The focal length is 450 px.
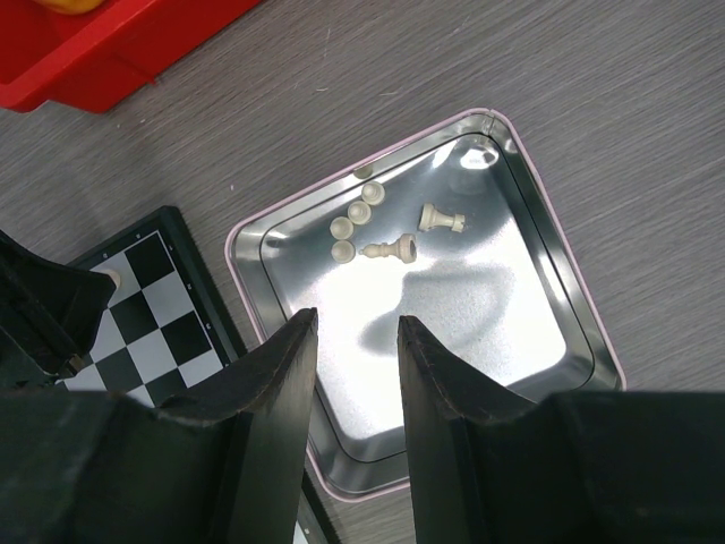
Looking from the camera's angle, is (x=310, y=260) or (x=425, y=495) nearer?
(x=425, y=495)

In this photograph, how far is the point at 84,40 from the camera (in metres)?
0.26

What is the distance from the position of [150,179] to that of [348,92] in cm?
16.5

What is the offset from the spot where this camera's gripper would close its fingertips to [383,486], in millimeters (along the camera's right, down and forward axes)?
(14, 110, 113)

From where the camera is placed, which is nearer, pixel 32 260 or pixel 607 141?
pixel 32 260

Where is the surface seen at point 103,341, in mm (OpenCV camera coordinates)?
(-197, 53, 332)

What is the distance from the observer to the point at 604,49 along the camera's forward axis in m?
0.28

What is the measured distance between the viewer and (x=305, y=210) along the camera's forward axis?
0.31m

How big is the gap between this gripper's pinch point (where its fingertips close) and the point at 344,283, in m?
0.16

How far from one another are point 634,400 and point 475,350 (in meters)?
0.27

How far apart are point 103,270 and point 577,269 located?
1.057ft

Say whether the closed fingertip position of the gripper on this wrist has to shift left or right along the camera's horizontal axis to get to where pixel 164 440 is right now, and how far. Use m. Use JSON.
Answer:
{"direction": "left", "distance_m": 0.017}

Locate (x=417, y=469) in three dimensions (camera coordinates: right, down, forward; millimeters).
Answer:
(12, 43, 96)

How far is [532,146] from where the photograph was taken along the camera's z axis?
28.6cm

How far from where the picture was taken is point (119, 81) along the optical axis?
310 mm

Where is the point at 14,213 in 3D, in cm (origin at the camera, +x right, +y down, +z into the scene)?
(-29.0, -4.8, 36.3)

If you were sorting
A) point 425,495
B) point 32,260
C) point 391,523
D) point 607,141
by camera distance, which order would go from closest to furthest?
point 425,495 < point 32,260 < point 607,141 < point 391,523

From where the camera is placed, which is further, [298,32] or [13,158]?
[13,158]

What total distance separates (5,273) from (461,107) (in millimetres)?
275

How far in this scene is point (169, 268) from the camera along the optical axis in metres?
0.32

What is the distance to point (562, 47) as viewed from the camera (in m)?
0.28

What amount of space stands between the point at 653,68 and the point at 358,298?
236mm

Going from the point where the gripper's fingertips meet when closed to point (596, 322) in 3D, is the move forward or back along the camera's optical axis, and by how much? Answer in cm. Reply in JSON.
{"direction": "forward", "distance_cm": 8.9}

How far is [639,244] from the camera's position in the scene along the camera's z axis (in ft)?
0.91

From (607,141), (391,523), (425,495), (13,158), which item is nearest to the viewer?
(425,495)

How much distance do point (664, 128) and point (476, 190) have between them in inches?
4.70

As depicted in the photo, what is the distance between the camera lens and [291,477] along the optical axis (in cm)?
10.1
